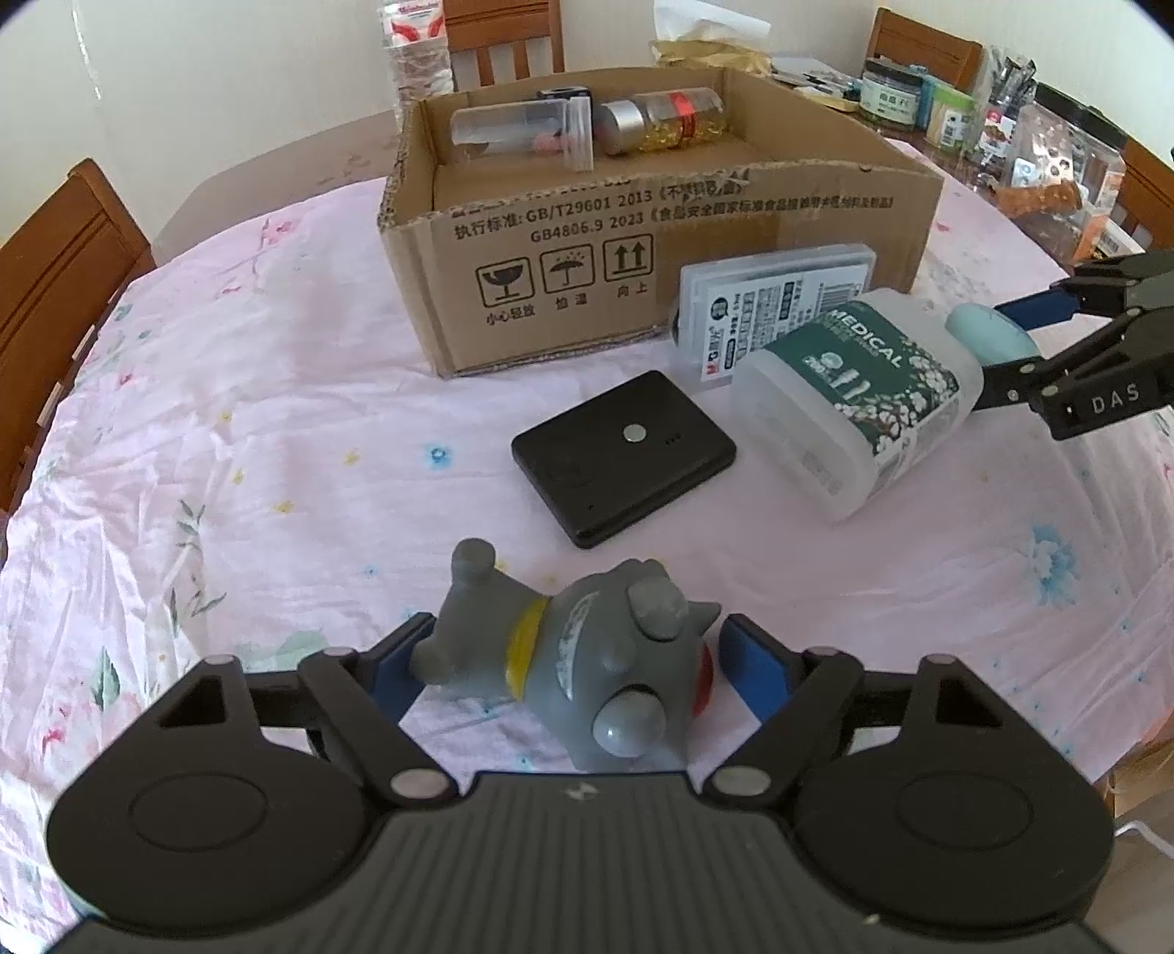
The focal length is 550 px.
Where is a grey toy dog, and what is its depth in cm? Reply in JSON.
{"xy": [605, 657], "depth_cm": 11.5}
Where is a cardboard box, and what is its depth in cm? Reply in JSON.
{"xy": [478, 240], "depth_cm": 17.7}
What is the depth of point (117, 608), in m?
0.167
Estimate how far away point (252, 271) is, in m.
0.308
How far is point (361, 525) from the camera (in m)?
0.189
